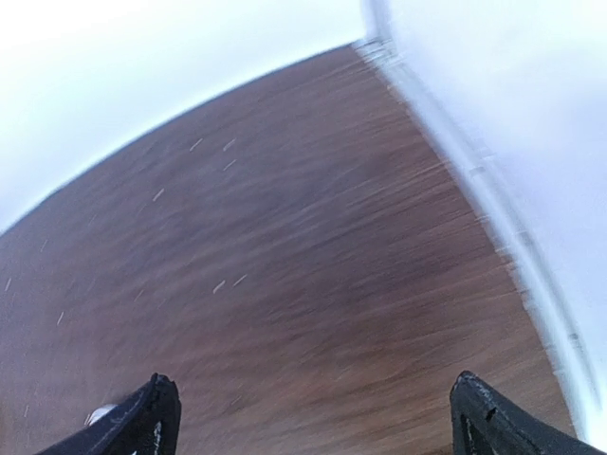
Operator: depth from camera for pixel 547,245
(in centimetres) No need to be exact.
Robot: 22 centimetres.
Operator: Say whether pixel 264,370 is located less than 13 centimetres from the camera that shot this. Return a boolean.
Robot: False
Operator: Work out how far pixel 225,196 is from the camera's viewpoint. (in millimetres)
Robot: Around 350 millimetres.
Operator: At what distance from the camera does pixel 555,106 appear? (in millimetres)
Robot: I'd say 173 millimetres.
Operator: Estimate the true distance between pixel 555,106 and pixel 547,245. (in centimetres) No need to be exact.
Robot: That's roughly 11 centimetres.
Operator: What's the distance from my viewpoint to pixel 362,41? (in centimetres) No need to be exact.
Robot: Around 44 centimetres.
